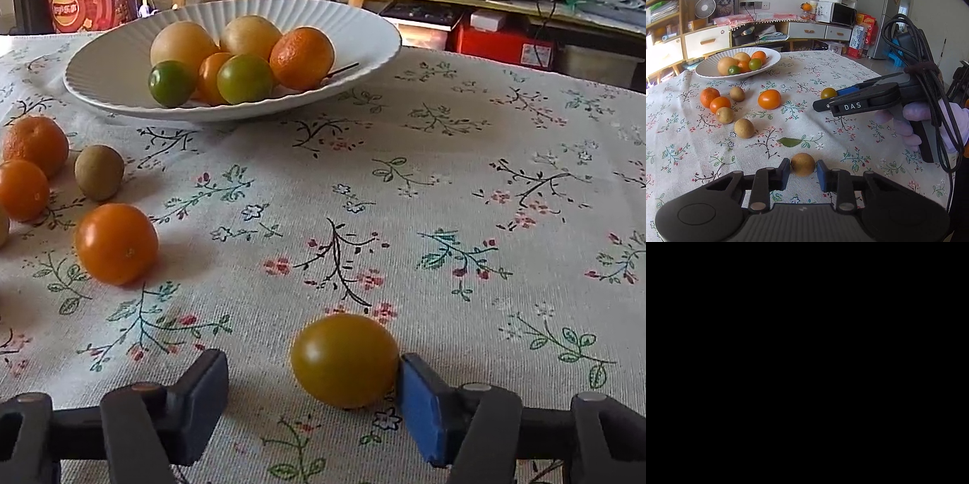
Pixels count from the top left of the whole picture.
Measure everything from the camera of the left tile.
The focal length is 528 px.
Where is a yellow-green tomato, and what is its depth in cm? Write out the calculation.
Pixel: (345, 361)
Endpoints: (336, 407), (351, 314)
Apparent size = √((351 − 336)² + (407 − 314)²) = 94 px
Physical size ≈ 2.7 cm
Distance from the camera = focal length × physical size / apparent size = 528 × 2.7 / 94 = 15.2 cm
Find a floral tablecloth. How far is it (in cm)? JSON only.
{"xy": [561, 223], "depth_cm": 22.5}
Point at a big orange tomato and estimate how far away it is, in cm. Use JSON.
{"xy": [118, 242], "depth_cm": 18.5}
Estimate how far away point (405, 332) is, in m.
0.177
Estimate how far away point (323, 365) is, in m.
0.144
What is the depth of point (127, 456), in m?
0.071
